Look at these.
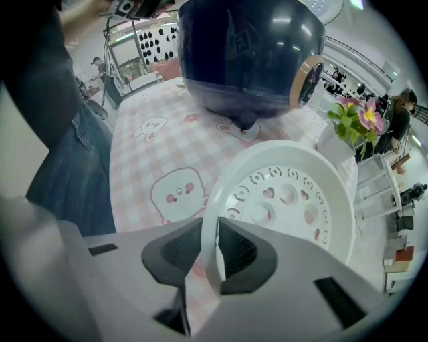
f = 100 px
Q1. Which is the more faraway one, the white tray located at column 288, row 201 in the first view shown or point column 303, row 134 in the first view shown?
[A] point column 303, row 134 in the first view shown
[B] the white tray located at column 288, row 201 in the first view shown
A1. [A]

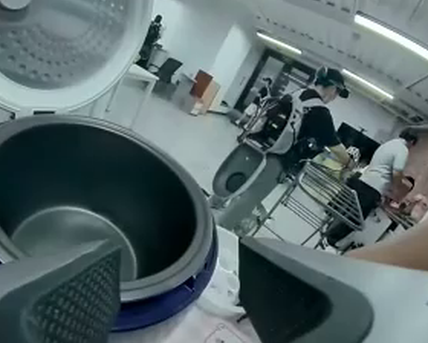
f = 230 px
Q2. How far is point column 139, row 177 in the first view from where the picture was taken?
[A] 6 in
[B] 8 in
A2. [A]

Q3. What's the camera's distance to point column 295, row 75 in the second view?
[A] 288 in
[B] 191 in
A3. [B]

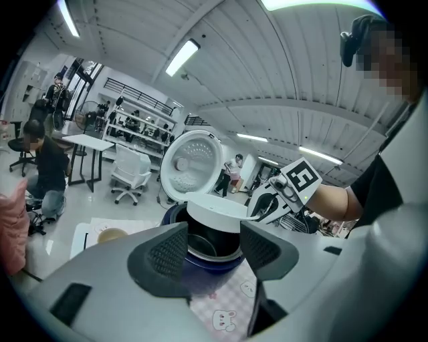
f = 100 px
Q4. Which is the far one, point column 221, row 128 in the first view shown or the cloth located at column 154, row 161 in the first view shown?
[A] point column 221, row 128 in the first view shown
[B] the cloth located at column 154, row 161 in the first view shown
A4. [A]

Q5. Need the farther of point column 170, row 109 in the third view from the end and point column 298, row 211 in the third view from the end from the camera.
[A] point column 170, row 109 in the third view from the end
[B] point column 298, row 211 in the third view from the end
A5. [A]

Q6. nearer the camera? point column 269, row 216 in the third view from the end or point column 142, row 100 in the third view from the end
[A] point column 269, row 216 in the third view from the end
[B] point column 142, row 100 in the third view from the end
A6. [A]

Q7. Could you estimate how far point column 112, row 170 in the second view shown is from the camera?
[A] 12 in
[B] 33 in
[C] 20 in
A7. [A]

